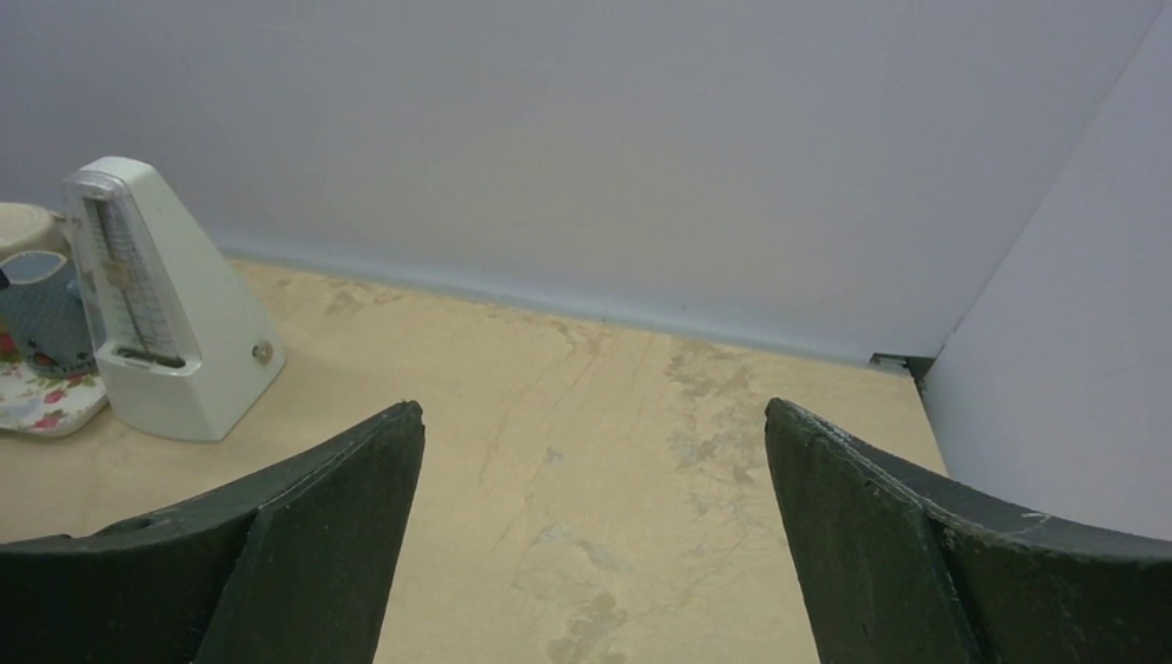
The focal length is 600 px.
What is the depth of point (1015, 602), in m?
0.060
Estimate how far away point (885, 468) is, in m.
0.098
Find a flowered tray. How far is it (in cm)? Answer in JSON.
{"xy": [46, 404], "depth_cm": 47.1}
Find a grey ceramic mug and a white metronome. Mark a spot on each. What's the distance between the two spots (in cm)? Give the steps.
Grey ceramic mug: pixel (42, 310), depth ≈ 45.9 cm
White metronome: pixel (188, 352), depth ≈ 43.5 cm
Difference in the image plane ≈ 13.4 cm
Depth difference = 45.9 − 43.5 = 2.4 cm
Distance = √(difference in the image plane² + depth difference²) = √(13.4² + 2.4²) = 13.6 cm
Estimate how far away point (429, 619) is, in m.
0.381
